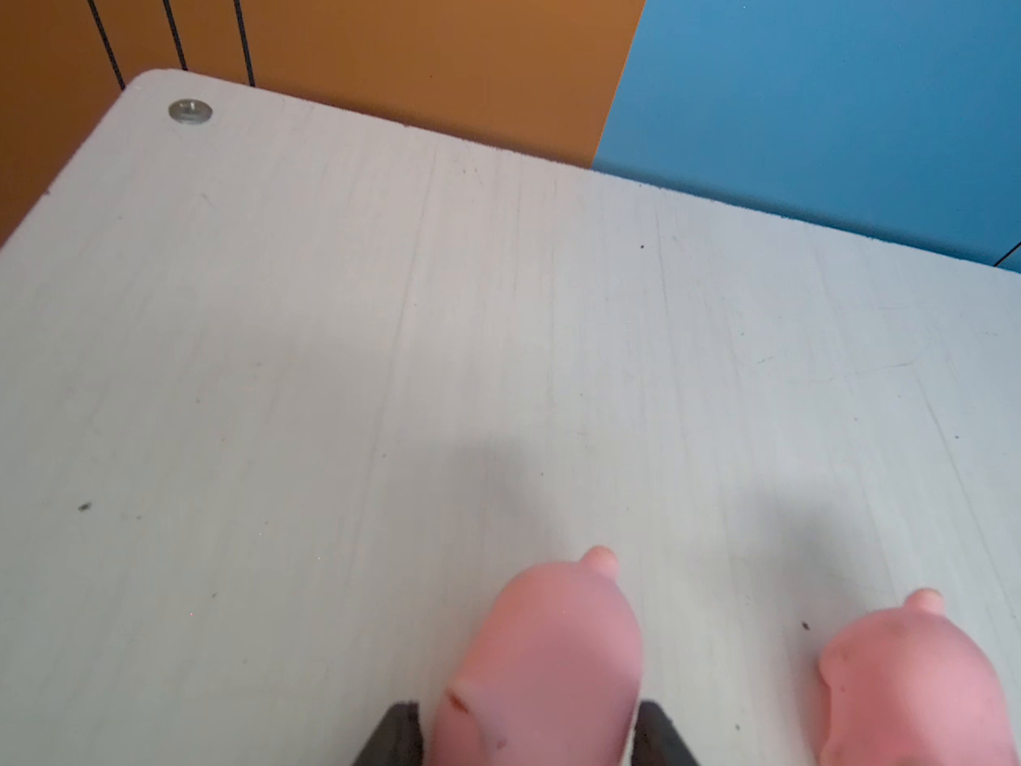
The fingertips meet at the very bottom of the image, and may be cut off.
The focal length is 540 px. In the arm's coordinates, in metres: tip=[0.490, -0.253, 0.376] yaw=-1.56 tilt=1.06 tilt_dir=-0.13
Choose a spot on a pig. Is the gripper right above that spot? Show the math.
Pig: pixel (537, 705)
Where the gripper would land: (521, 736)
Gap right in the image: about -0.002 m
Gap up in the image: about 0.002 m
Image right, in the arm's axes = (cos(yaw), sin(yaw)) = (cos(-1.56), sin(-1.56)) = (0.011, -1.000)
Image up, in the arm's axes = (-sin(yaw), cos(yaw)) = (1.000, 0.011)
Move = gap right * image right + gap up * image up = -0.002 * (0.011, -1.000) + 0.002 * (1.000, 0.011) = (0.002, 0.002) m
New position = tip + move = (0.490, -0.253) + (0.002, 0.002) = (0.492, -0.251) m
Distance to move = sqrt(0.002^2 + 0.002^2) = 0.003 m
Lined up (within 0.02 m)? 0.003 < 0.02, so yes
